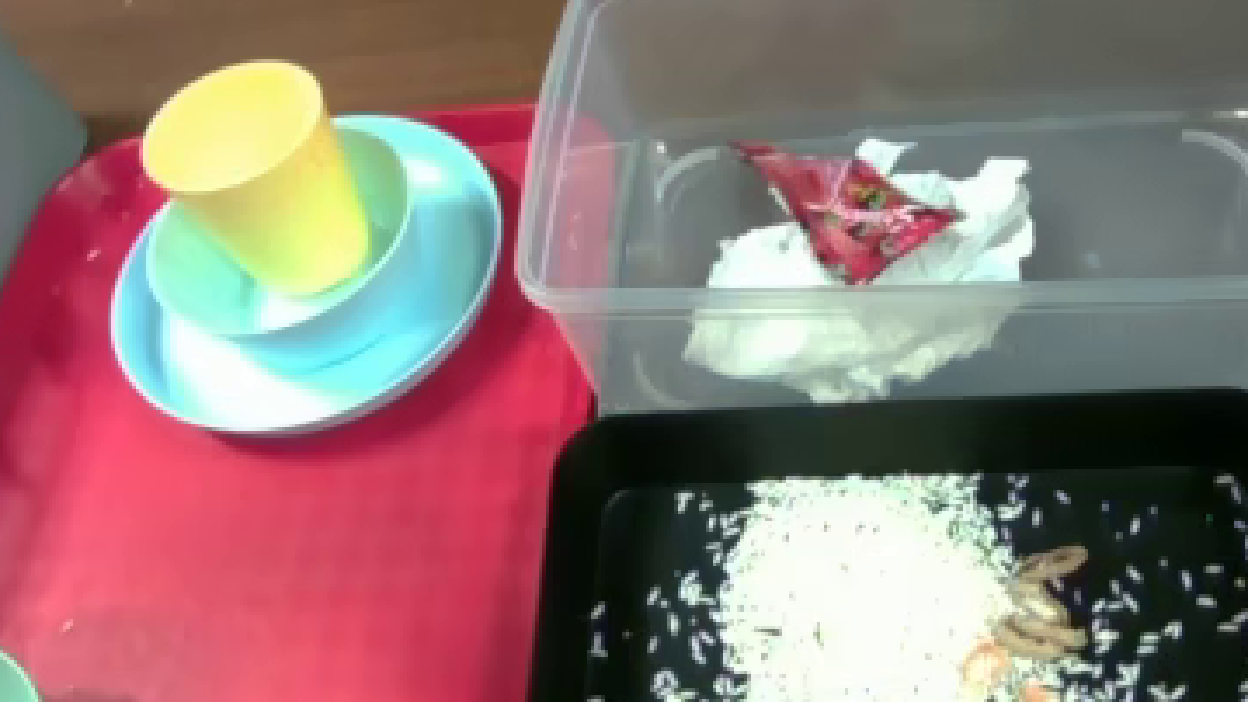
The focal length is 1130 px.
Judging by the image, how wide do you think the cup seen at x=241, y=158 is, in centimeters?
Approx. 6.7 cm
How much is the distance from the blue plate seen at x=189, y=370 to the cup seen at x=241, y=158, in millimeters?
Approx. 108 mm
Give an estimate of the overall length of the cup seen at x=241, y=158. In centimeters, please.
Approx. 9.7 cm
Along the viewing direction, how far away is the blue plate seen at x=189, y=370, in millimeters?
Approx. 509 mm
